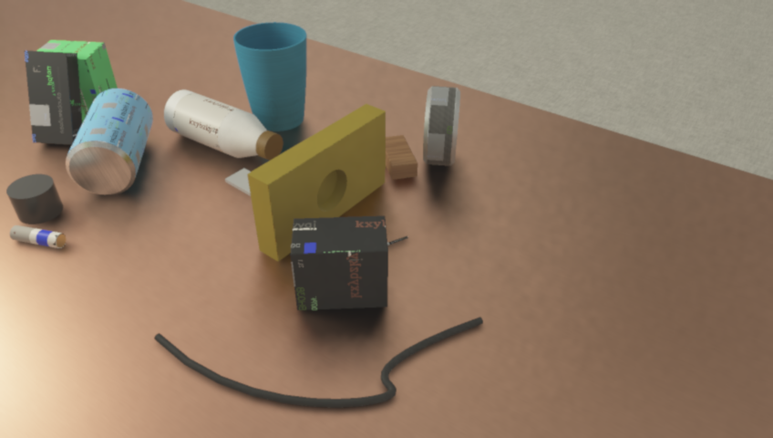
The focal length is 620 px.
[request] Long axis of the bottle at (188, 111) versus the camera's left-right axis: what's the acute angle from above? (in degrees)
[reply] 33
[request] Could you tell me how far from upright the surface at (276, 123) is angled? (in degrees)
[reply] 8
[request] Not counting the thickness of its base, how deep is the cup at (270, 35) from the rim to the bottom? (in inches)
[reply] 4.1
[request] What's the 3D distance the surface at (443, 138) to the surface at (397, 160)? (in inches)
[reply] 2.3
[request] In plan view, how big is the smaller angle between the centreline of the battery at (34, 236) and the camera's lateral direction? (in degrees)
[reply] 14
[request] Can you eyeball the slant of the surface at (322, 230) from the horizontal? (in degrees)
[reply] 0
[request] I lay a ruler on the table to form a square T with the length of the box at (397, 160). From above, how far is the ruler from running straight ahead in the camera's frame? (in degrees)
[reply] 76
